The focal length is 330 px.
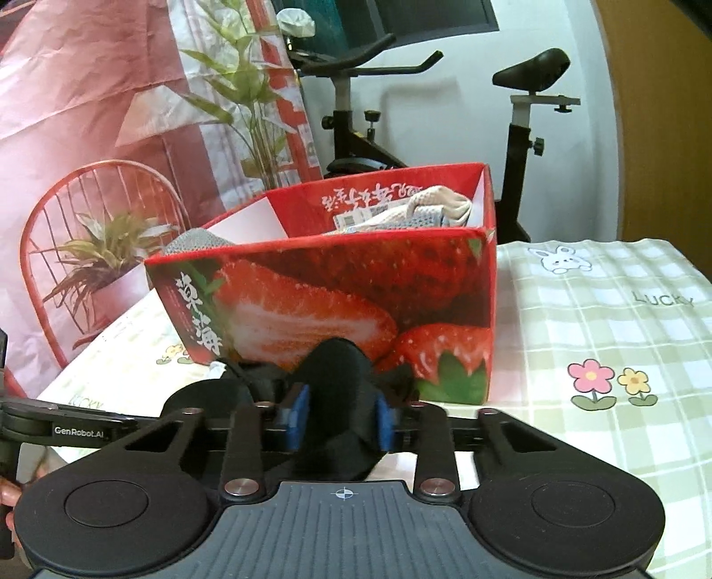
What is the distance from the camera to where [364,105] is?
1.187 meters

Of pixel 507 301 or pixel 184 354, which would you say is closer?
pixel 507 301

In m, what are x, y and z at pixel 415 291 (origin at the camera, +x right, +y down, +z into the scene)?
(0.042, -0.012, 0.184)

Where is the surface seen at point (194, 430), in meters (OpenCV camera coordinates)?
(-0.038, 0.031, 0.077)

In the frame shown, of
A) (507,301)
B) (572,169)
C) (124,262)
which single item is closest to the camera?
(507,301)

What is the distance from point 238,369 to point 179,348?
0.529 ft

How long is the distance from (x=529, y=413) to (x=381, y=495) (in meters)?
0.187

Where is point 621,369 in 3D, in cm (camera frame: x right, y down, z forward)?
(22.2, 4.5, 19.0)

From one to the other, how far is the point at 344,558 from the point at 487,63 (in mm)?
1313

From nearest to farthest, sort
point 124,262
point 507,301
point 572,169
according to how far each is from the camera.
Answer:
point 507,301 → point 124,262 → point 572,169

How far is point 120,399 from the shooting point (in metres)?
0.319

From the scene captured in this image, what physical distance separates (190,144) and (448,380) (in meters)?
0.769

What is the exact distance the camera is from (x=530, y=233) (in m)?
1.103

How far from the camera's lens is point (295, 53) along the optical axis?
0.865m

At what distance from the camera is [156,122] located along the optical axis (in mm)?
576

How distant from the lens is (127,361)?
388 mm

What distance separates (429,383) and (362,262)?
0.097m

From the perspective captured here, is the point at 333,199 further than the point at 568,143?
No

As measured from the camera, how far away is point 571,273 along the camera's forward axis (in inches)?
12.62

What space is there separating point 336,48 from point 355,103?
38.7 centimetres

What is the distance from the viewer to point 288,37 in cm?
113.8

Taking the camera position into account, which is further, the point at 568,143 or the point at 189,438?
the point at 568,143

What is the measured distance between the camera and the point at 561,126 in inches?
32.29
